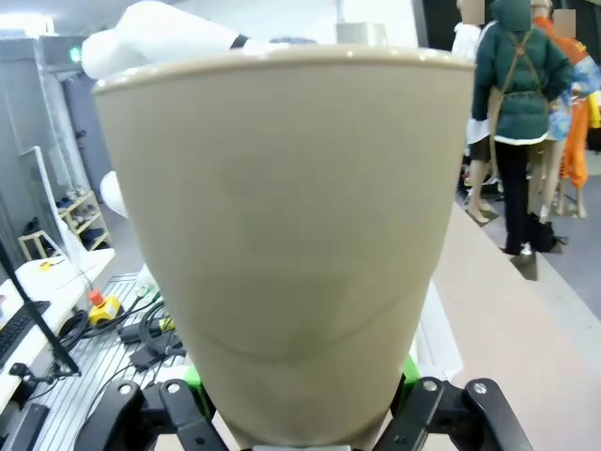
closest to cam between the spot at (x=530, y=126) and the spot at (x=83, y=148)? the spot at (x=530, y=126)
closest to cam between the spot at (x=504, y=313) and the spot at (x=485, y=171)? the spot at (x=504, y=313)
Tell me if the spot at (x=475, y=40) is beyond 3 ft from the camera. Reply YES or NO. YES
